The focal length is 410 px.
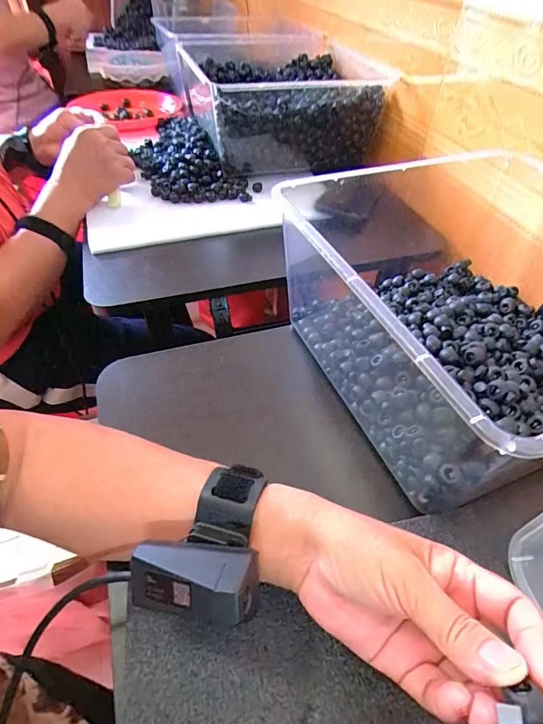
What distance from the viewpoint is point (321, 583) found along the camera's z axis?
22.0 cm

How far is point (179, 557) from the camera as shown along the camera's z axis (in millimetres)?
219

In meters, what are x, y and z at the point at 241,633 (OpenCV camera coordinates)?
(-0.018, 0.167, 0.249)

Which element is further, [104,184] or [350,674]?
[104,184]

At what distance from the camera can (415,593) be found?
193mm

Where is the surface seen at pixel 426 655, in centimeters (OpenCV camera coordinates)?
(8.0, 15.1, 20.9)

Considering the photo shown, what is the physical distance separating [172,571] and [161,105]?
101.4cm

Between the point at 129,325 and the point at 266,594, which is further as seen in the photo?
the point at 129,325

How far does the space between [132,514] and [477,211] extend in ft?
1.68

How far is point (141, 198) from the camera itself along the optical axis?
0.65m

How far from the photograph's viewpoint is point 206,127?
28.79 inches

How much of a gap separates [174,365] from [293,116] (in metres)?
0.47

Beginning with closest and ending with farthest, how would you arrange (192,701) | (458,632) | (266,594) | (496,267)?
(458,632) → (192,701) → (266,594) → (496,267)

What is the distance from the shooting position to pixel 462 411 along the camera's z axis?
0.671 feet

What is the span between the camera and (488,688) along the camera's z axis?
0.546 ft

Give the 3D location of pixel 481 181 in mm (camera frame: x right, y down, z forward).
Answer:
(248, -213, 481)

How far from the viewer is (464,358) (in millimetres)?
328

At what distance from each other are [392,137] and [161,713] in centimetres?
78.7

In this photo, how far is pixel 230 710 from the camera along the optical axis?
0.23m

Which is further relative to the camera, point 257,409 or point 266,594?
point 257,409

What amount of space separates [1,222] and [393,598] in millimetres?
651

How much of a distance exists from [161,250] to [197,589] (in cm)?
45.9

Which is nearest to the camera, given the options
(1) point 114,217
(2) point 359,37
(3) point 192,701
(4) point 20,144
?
(3) point 192,701
